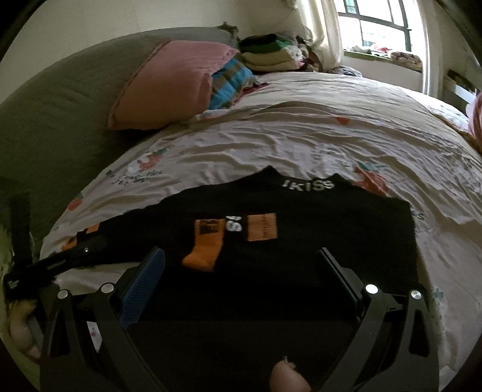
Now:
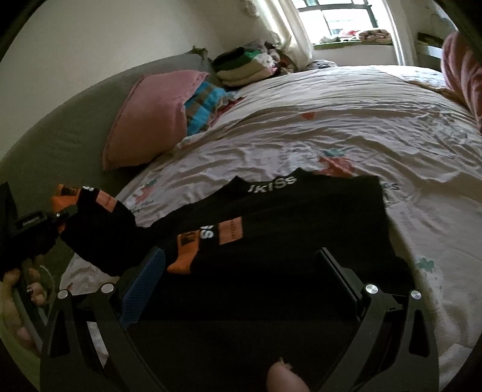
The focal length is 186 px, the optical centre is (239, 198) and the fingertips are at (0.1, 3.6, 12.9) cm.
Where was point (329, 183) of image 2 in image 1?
[366, 198]
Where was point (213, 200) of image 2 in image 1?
[238, 187]
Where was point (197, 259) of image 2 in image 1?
[223, 256]
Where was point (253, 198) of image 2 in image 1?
[286, 194]
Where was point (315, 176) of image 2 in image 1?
[353, 187]
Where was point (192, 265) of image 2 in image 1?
[216, 262]
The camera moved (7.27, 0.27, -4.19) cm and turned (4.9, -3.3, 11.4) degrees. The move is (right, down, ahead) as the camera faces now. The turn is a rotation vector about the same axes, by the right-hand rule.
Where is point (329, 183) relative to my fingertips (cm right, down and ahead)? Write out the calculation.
Match in image 1: (366, 198)
Lens distortion: too large to triangulate
Depth ≈ 29.0 cm
Right of the camera ≈ 15.4 cm
Down from the camera ≈ -2.5 cm
From the fingertips = (right, down, depth) - fingertips = (15.4, -2.5, 29.0) - (0.1, 3.6, 12.9) = (15.3, -6.1, 16.1) cm
Would the fingertips close on that exact spot? no
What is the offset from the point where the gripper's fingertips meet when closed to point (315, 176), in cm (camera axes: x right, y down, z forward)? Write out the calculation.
Match in image 1: (353, 187)
Lens distortion: too large to triangulate
Depth ≈ 31.7 cm
Right of the camera ≈ 13.9 cm
Down from the camera ≈ -3.9 cm
From the fingertips = (right, down, depth) - fingertips = (13.9, -3.9, 31.7) - (0.1, 3.6, 12.9) = (13.8, -7.5, 18.8) cm
Would the fingertips close on that exact spot? no
